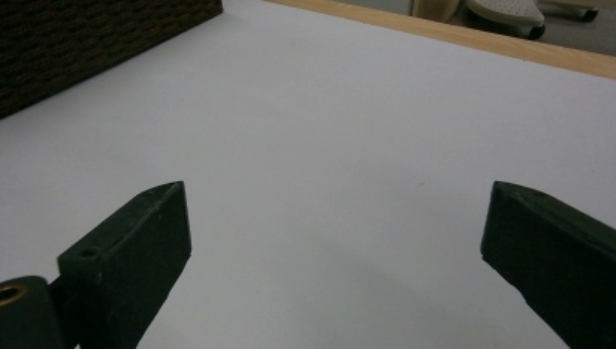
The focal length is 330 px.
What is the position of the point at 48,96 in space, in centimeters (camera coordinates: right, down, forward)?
(-30.3, -9.1, 37.4)

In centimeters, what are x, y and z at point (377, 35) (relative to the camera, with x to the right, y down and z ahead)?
(8.9, -17.7, 41.3)

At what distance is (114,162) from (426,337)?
0.280 m

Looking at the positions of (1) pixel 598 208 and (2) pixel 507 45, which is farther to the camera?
(2) pixel 507 45

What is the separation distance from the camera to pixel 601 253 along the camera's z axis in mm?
64

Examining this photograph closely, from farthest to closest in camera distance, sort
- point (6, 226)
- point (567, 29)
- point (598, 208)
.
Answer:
1. point (567, 29)
2. point (6, 226)
3. point (598, 208)

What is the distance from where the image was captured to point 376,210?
0.230 metres

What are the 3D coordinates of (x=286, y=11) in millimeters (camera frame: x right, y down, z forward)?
(-33, -248, 493)

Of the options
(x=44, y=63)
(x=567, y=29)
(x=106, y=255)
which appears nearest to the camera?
(x=106, y=255)

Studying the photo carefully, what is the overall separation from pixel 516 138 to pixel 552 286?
0.762ft

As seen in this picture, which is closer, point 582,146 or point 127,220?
point 127,220

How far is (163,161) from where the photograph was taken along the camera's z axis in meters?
0.283

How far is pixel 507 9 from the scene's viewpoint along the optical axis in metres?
1.524

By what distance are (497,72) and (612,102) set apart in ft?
0.320

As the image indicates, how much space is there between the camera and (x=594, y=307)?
0.066m

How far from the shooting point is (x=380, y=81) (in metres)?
0.341

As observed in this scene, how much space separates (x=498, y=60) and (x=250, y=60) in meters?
0.281

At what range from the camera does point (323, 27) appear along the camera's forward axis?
0.442 metres

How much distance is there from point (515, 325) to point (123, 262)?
192mm

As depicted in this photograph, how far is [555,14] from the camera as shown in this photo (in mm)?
1671

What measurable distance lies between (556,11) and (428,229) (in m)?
2.098

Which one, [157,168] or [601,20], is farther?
[601,20]

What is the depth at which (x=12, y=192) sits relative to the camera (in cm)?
27.2
